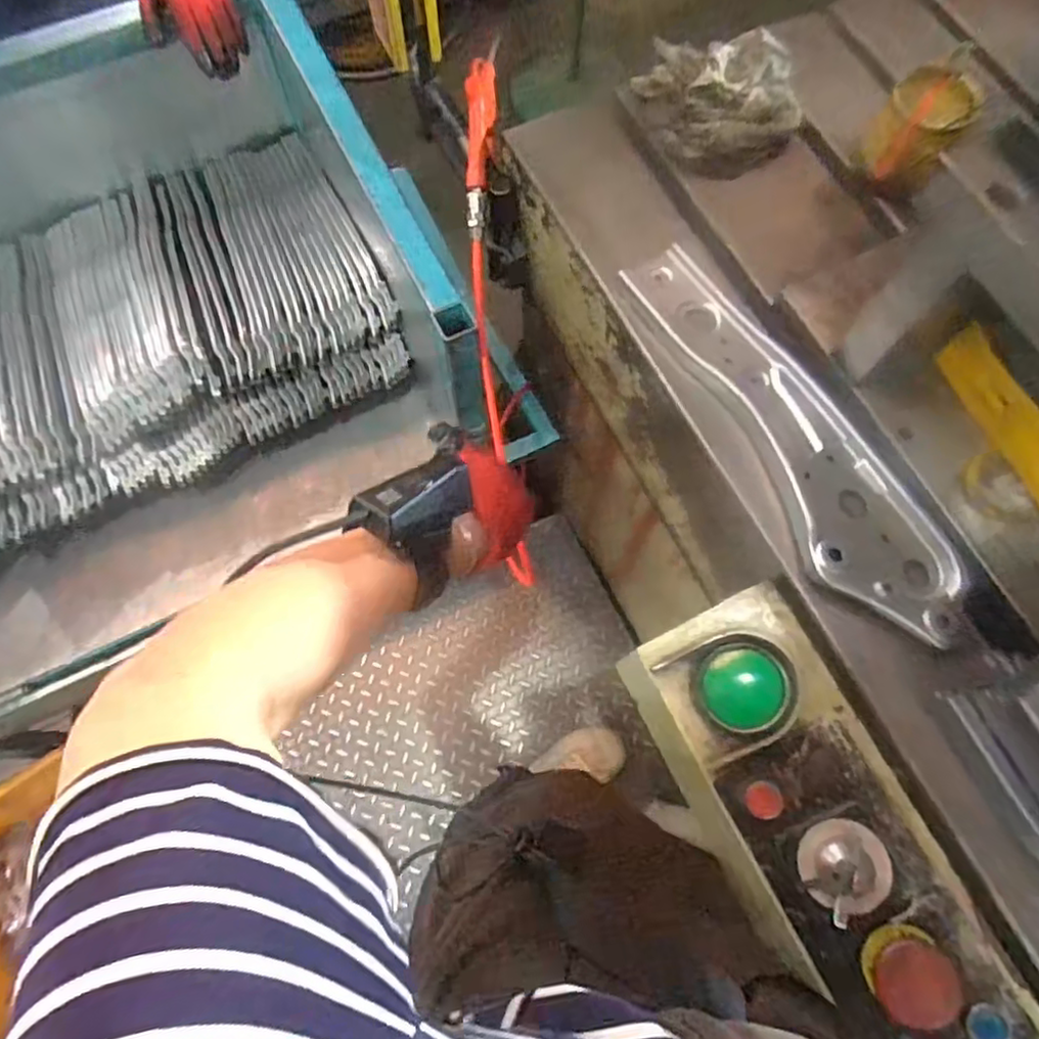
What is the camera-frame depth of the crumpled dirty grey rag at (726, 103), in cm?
71.0
